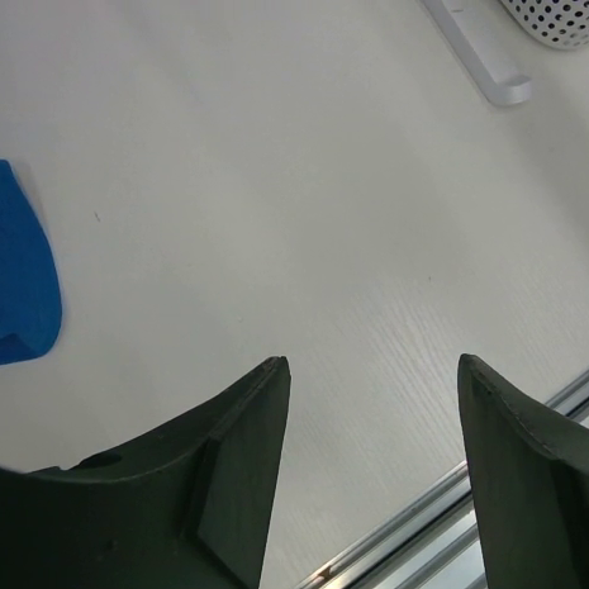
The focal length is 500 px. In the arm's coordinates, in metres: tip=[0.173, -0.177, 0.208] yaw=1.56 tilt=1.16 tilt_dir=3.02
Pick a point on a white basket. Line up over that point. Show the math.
White basket: at (563, 24)
Spot straight below the gripper: (299, 410)
Error right in the image: about 0.209 m
Error up in the image: about 0.332 m
Image right, in the arm's axes = (cos(yaw), sin(yaw)) = (cos(1.56), sin(1.56)) = (0.011, 1.000)
Image up, in the arm's axes = (-sin(yaw), cos(yaw)) = (-1.000, 0.011)
Move = error right * image right + error up * image up = 0.209 * (0.011, 1.000) + 0.332 * (-1.000, 0.011) = (-0.330, 0.213) m
New position = tip + move = (0.173, -0.177) + (-0.330, 0.213) = (-0.157, 0.036) m
Distance to move = sqrt((-0.330)^2 + 0.213^2) = 0.393 m
Lined up before the move (within 0.02 m)? 0.393 >= 0.02, so no
